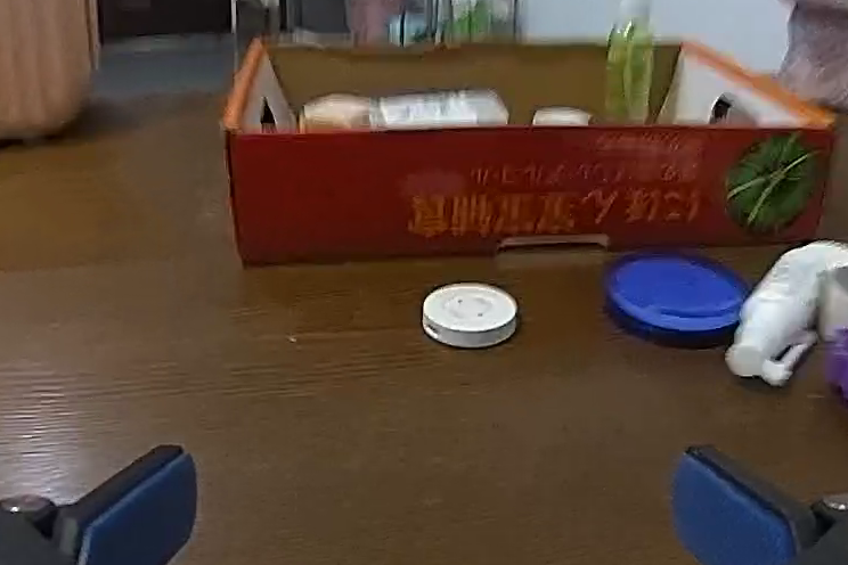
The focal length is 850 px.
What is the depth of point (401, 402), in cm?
32.2
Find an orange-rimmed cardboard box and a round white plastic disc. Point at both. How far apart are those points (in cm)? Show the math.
Orange-rimmed cardboard box: pixel (679, 178), depth ≈ 43.6 cm
Round white plastic disc: pixel (471, 316), depth ≈ 36.7 cm
Offset across the image ≈ 13.0 cm
Depth offset = 43.6 − 36.7 = 6.9 cm
Distance = √(offset across the image² + depth offset²) = √(13.0² + 6.9²) = 14.7 cm
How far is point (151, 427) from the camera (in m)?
0.302
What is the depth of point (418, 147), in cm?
40.9
